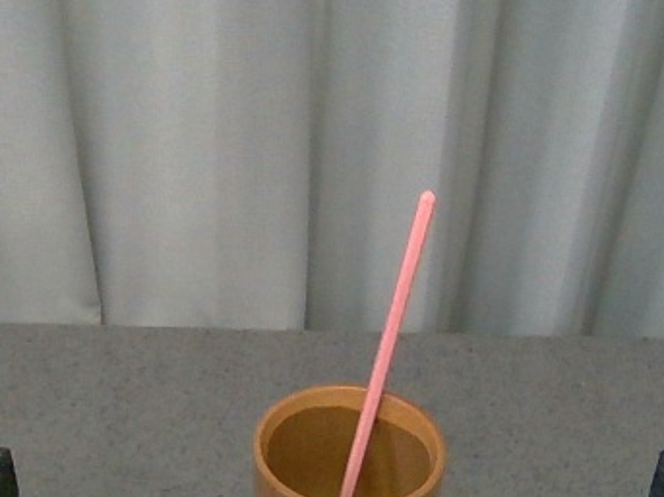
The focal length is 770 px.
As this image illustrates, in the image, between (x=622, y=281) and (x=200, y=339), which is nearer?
(x=200, y=339)

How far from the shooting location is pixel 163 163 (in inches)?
23.16

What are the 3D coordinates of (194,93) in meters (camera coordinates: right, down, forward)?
(-0.099, -0.110, 0.552)

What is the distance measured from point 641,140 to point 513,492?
0.318 meters

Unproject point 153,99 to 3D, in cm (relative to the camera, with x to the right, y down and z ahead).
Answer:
(-13.2, -11.0, 56.7)

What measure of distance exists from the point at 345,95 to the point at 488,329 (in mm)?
253

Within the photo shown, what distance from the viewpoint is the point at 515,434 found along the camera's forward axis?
0.542 meters

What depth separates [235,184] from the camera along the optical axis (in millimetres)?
574

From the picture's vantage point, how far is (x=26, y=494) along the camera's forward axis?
45.9 cm

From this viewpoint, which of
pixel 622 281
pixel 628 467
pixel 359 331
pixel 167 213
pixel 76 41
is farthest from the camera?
pixel 622 281

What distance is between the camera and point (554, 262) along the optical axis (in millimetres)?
648

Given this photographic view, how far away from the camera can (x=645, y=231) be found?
2.231ft

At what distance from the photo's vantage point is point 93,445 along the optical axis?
50.2 centimetres

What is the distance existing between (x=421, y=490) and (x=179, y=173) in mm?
349

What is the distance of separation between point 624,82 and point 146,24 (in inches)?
13.39

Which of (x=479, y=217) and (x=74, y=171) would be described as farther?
(x=479, y=217)

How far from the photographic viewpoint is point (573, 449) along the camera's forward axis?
1.741 ft

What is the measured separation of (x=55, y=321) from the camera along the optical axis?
2.060ft

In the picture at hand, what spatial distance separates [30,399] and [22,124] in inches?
7.85

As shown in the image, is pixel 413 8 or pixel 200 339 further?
pixel 200 339

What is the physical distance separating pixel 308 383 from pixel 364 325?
0.117 m

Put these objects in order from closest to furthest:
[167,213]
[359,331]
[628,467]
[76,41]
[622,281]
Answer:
[628,467] → [76,41] → [167,213] → [359,331] → [622,281]

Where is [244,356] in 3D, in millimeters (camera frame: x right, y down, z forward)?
(-69, 86, 603)
